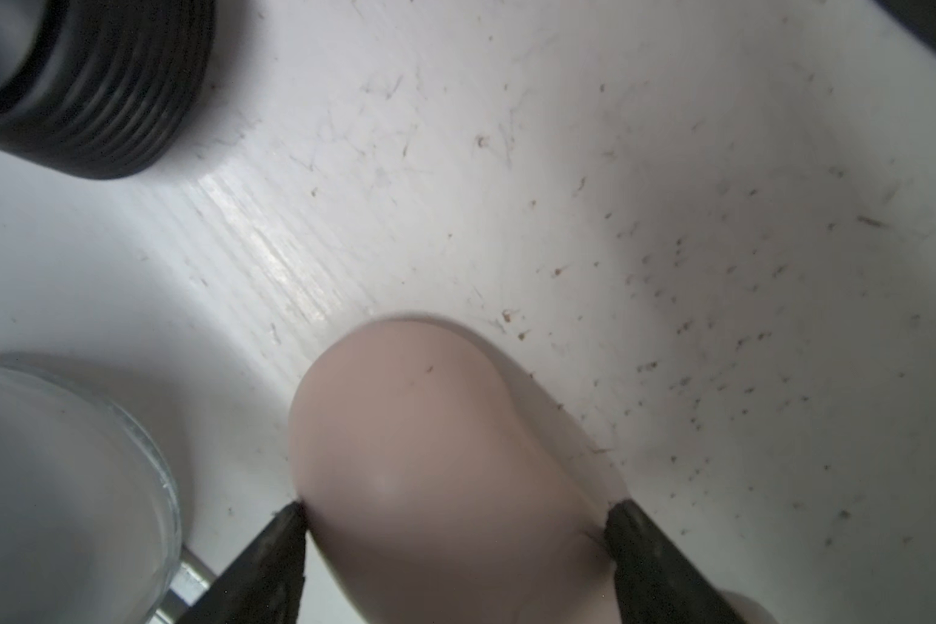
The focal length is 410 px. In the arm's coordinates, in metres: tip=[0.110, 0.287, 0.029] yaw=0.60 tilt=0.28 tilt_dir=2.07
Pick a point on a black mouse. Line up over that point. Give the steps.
Black mouse: at (39, 45)
Spot straight below the gripper: (459, 463)
Gap right in the image ≈ -0.071 m
Gap up in the image ≈ 0.091 m
Image right, in the arm's axes = (cos(yaw), sin(yaw)) = (cos(0.60), sin(0.60)) = (0.825, 0.565)
Image up, in the arm's axes = (-sin(yaw), cos(yaw)) = (-0.565, 0.825)
Move = gap right × image right + gap up × image up = -0.071 × (0.825, 0.565) + 0.091 × (-0.565, 0.825) = (-0.110, 0.035) m
Target = tip + move = (0.110, 0.287) + (-0.110, 0.035) = (0.000, 0.322) m
Distance to move = √((-0.110)² + 0.035²) = 0.115 m
Lined up already (within 0.02 m)? 0.115 ≥ 0.02, so no
